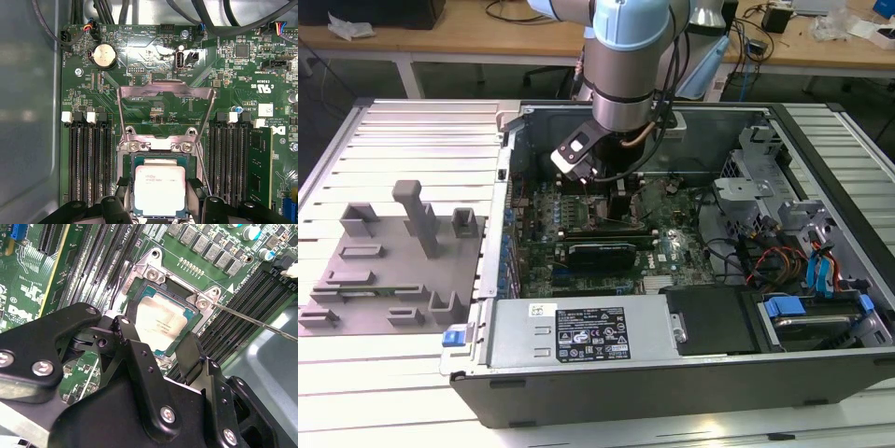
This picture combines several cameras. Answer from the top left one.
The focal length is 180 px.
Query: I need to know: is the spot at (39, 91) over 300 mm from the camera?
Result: no
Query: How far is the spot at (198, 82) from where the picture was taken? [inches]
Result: around 6.6 in
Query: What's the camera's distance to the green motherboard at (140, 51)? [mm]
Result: around 168 mm
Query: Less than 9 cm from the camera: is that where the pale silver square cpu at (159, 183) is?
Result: no
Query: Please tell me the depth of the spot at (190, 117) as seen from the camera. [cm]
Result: around 16.8 cm
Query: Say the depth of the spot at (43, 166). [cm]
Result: around 14.8 cm
